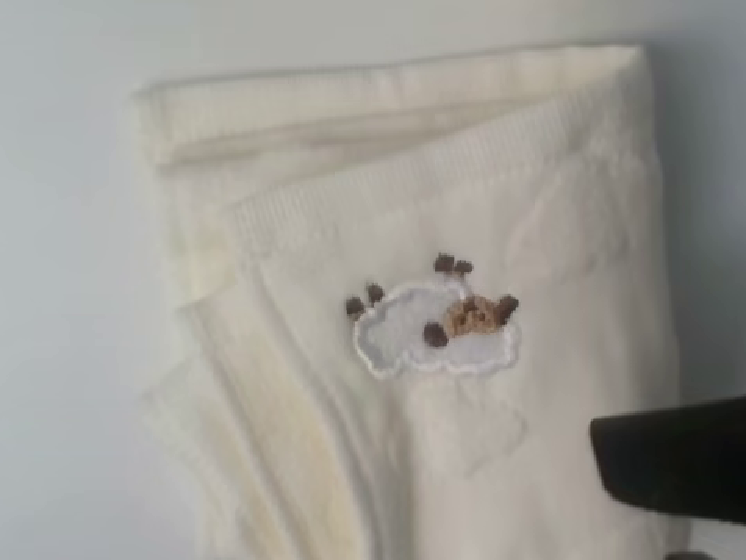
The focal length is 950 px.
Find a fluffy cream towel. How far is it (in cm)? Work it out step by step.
Location: (416, 249)
Endpoints: (151, 409), (676, 360)
Size in pixels = √((676 − 151)² + (409 − 360)²) = 527 px
Actual size ≈ 14.4 cm
Distance from the camera = focal length × actual size ÷ size in pixels = 950 × 14.4 ÷ 527 = 26.0 cm
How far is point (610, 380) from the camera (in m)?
0.250
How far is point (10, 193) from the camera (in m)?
0.250
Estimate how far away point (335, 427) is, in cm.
25.2
